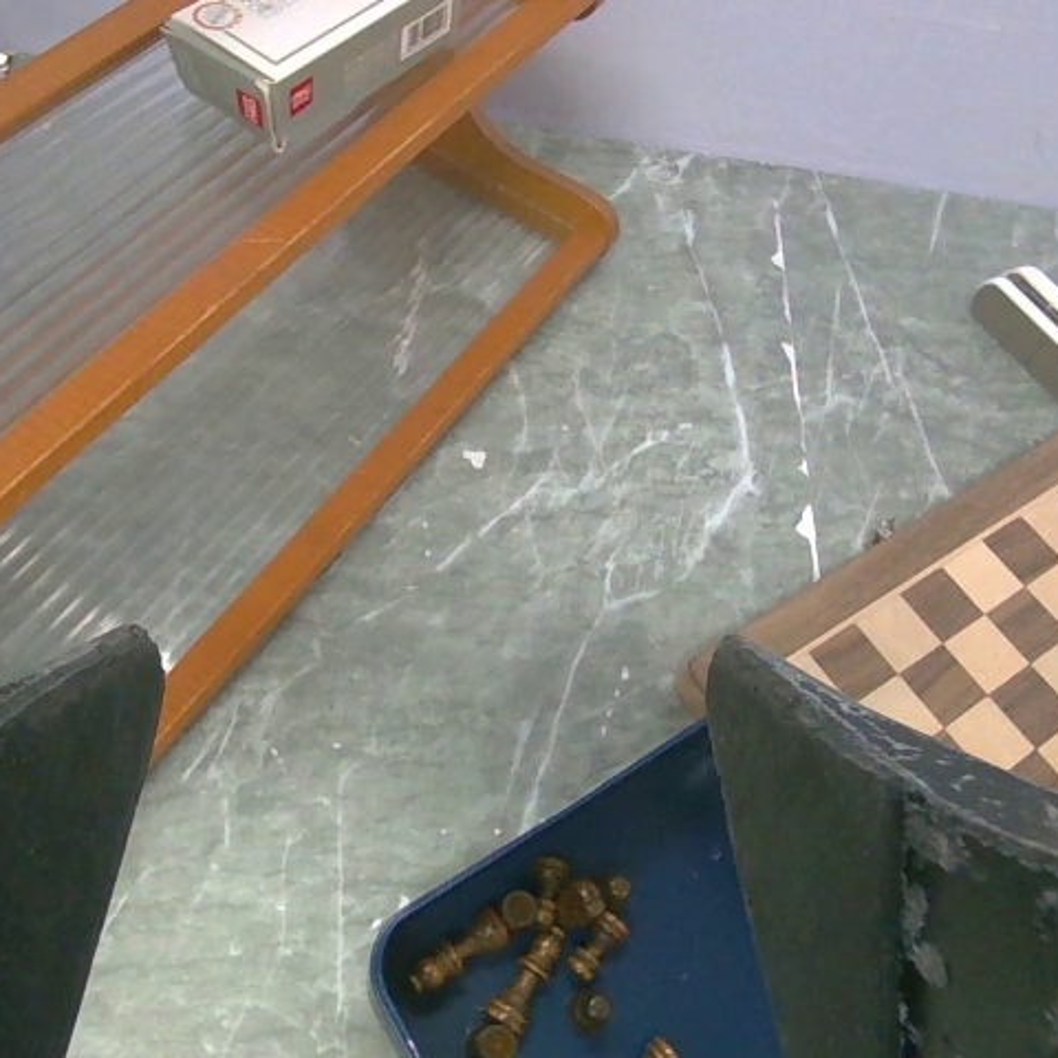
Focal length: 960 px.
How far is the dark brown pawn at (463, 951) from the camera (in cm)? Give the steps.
True span ~ 4.0 cm
Edges: (417, 990), (501, 921)
Span in pixels = sqrt((501 - 417)**2 + (990 - 921)**2) = 109 px
Distance = focal length * true span / span in pixels = 960 * 4.0 / 109 = 35.2 cm
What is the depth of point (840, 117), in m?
0.62
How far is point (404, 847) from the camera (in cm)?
39.9
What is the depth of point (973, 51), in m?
0.57
